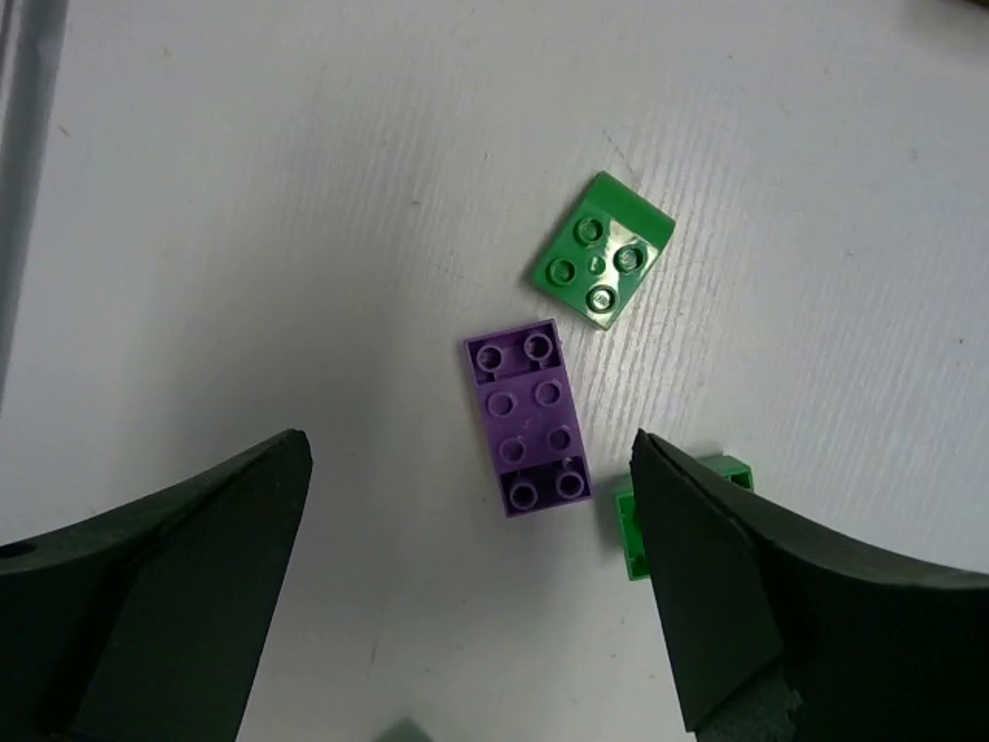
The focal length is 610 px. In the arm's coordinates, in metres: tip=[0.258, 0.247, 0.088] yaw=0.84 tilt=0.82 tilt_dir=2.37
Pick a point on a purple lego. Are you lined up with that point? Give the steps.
Purple lego: at (516, 364)
Where the gripper would land, going straight down: (468, 410)
Offset right in the image ≈ 0.016 m
Offset up in the image ≈ 0.018 m
Image right, in the arm's axes = (cos(yaw), sin(yaw)) = (cos(0.84), sin(0.84)) = (0.667, 0.745)
Image up, in the arm's axes = (-sin(yaw), cos(yaw)) = (-0.745, 0.667)
Move = offset right × image right + offset up × image up = 0.016 × (0.667, 0.745) + 0.018 × (-0.745, 0.667) = (-0.003, 0.024) m
New position = tip + move = (0.258, 0.247) + (-0.003, 0.024) = (0.255, 0.271) m
Distance to move = √((-0.003)² + 0.024²) = 0.024 m
Lined up (within 0.02 m)? 0.024 ≥ 0.02, so no
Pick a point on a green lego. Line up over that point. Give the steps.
Green lego: at (612, 238)
Where the gripper would land, going straight down: (468, 410)
Offset right in the image ≈ 0.047 m
Offset up in the image ≈ 0.060 m
Image right, in the arm's axes = (cos(yaw), sin(yaw)) = (cos(0.84), sin(0.84)) = (0.667, 0.745)
Image up, in the arm's axes = (-sin(yaw), cos(yaw)) = (-0.745, 0.667)
Move = offset right × image right + offset up × image up = 0.047 × (0.667, 0.745) + 0.060 × (-0.745, 0.667) = (-0.013, 0.075) m
New position = tip + move = (0.258, 0.247) + (-0.013, 0.075) = (0.245, 0.322) m
Distance to move = √((-0.013)² + 0.075²) = 0.076 m
Lined up before the move (within 0.02 m)? 0.076 ≥ 0.02, so no
